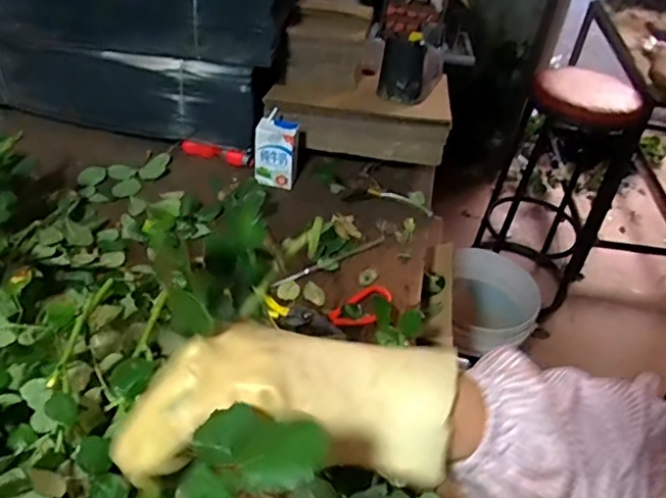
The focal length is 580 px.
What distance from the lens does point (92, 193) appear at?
0.946 meters

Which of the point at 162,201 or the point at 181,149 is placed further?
the point at 181,149

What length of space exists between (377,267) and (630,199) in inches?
83.20

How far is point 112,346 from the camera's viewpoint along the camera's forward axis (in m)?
0.611

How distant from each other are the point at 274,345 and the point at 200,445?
0.077 metres

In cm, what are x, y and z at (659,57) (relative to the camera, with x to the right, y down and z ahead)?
(106.7, -62.6, 190.3)

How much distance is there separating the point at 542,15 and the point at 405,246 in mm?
1837

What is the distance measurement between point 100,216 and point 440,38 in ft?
2.420

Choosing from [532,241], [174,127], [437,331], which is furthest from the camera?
[532,241]

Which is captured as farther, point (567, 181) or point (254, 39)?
point (567, 181)

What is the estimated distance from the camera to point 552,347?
2.025 m

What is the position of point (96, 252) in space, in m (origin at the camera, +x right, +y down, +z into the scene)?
(-0.334, 0.005, 0.823)

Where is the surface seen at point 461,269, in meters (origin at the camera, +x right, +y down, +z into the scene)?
(0.378, 0.062, 1.718)

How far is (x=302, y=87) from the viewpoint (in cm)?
111.2

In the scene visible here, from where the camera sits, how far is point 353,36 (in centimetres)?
103.2

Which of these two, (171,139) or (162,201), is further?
(171,139)

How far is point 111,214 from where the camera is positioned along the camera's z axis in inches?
36.25

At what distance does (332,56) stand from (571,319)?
58.70 inches

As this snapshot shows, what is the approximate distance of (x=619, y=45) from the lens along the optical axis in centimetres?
217.3

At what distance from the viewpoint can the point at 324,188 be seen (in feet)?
3.350

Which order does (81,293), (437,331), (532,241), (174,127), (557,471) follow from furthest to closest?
(532,241), (174,127), (437,331), (81,293), (557,471)

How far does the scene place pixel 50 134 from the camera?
3.304ft

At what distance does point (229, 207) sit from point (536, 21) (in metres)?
2.002
